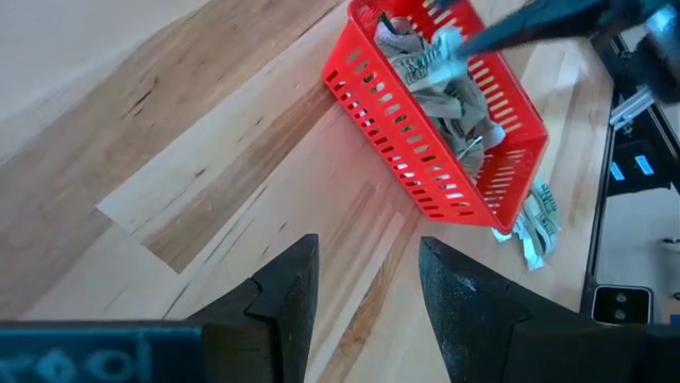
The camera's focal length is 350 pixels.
**Question:** tcp to the small red plastic basket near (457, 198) along the approach axis, how far
**Answer:** 9.8 centimetres

**Question:** is the small red plastic basket more right than the gripper fingers
(Y/N)
**Answer:** Y

